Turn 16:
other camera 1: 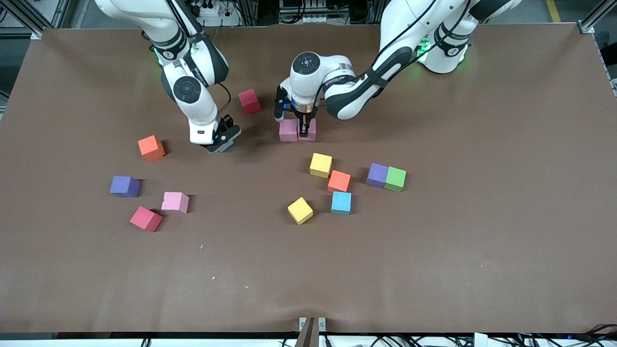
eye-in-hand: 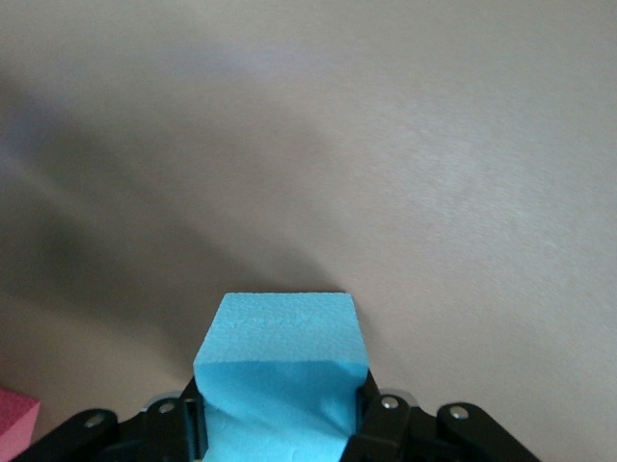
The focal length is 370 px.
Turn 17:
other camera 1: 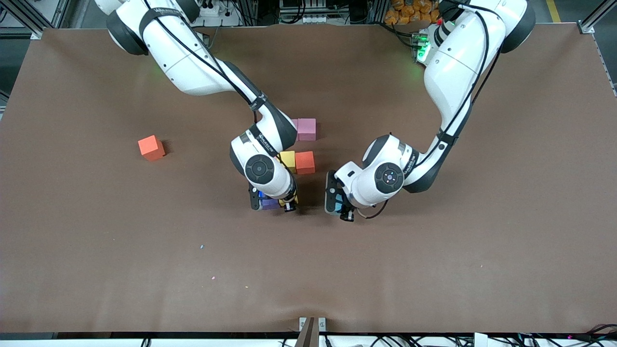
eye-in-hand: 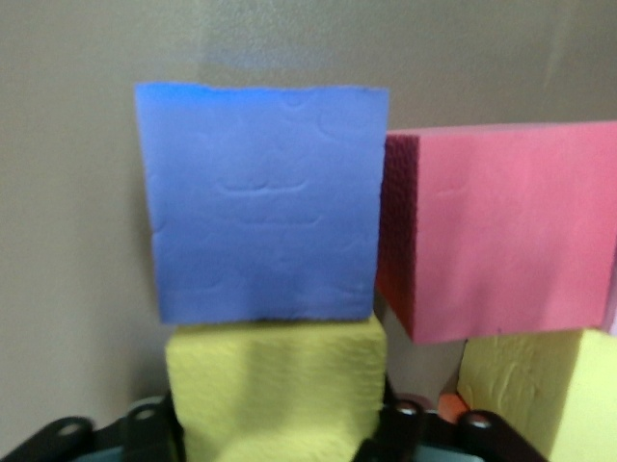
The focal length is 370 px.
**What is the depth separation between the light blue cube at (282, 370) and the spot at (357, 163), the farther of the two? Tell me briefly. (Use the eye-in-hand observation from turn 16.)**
Estimated 1.9 inches.

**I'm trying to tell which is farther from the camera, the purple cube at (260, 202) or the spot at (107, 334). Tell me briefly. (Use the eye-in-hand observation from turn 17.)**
The spot at (107, 334) is more distant.

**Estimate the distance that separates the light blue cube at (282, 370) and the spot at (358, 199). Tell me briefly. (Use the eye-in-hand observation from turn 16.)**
I get 3.3 inches.

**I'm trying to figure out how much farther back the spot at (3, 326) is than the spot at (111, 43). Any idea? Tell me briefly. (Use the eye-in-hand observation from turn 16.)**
1.2 inches more distance.

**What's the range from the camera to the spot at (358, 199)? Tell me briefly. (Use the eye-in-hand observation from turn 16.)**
6.7 inches or so.

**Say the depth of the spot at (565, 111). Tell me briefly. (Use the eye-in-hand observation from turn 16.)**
Looks like 6.3 inches.

